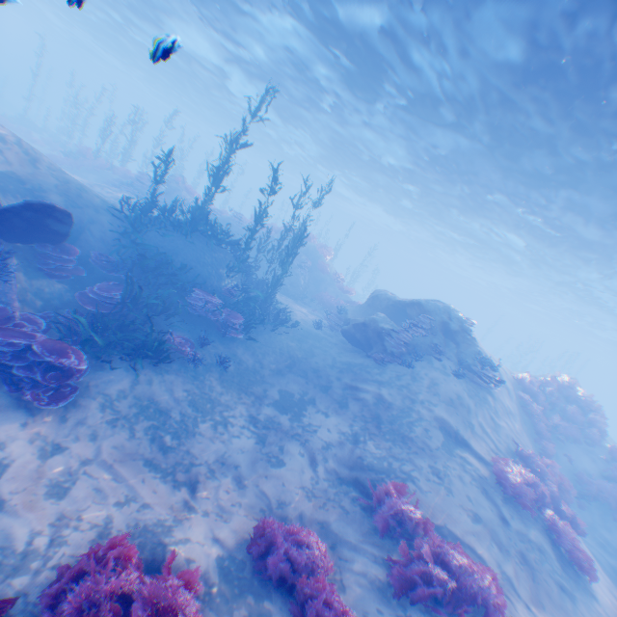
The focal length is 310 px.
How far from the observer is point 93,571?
13.7ft

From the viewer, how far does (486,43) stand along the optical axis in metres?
10.3

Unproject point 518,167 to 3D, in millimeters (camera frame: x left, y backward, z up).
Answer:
(-10981, -16156, 7397)

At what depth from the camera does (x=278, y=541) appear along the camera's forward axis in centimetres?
565

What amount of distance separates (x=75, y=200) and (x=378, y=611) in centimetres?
1392

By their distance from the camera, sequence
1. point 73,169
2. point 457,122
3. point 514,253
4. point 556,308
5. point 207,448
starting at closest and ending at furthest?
point 207,448
point 457,122
point 73,169
point 514,253
point 556,308

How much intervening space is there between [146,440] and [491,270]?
1897 inches

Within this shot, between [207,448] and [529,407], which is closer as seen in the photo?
[207,448]

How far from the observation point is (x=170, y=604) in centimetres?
416

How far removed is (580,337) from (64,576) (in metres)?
78.1

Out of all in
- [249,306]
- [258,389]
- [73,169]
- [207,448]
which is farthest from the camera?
[73,169]

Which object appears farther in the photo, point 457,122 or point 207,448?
point 457,122

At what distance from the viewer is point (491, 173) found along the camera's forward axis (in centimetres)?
1819

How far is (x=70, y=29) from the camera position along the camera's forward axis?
4053 centimetres

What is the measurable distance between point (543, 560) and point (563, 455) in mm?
9373

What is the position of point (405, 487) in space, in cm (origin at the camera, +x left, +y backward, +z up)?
(-250, -795, -461)

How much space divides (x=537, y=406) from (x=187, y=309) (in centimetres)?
1727

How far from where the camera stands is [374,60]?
46.4 feet

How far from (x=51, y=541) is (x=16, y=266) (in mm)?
6010

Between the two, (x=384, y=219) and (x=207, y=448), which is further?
(x=384, y=219)

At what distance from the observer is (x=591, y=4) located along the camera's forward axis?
25.3 ft

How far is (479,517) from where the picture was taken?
8234mm

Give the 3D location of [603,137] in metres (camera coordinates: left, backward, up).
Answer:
(-10.90, -11.42, 6.34)
